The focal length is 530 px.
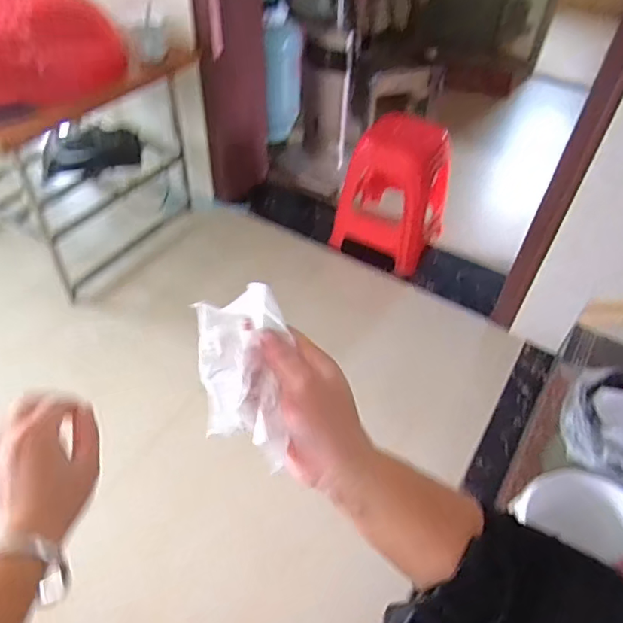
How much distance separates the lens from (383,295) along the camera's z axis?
215.4 centimetres

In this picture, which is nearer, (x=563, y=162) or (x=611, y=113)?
(x=611, y=113)

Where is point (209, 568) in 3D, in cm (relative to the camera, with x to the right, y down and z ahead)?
(-24.1, 60.8, 124.9)

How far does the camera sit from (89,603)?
3.903 feet

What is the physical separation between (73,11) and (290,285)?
126.3cm

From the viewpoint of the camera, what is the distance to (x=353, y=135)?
280.8 centimetres

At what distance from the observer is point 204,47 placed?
2.00 meters

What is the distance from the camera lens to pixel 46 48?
178.1cm

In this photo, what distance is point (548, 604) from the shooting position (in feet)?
1.09

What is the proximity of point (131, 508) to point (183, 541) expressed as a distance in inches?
6.20

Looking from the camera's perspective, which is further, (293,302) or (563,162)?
(293,302)

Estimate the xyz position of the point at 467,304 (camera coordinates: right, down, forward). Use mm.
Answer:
(586, -27, 1980)

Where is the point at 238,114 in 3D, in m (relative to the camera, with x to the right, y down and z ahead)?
(-0.312, -0.836, 2.242)

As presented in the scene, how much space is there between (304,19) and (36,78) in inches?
54.37

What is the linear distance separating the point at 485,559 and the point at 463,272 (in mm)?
1782

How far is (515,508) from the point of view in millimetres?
1057

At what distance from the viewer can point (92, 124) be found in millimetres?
2265

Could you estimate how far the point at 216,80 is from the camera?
83.56 inches

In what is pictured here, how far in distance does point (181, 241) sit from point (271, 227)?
1.336 ft

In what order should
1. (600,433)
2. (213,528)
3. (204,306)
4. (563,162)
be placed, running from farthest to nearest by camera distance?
(563,162) → (213,528) → (600,433) → (204,306)

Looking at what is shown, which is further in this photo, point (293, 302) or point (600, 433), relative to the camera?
point (293, 302)

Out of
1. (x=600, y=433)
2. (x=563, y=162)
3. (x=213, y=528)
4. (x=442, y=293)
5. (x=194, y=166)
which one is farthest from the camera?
(x=194, y=166)

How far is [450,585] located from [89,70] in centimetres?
209.5
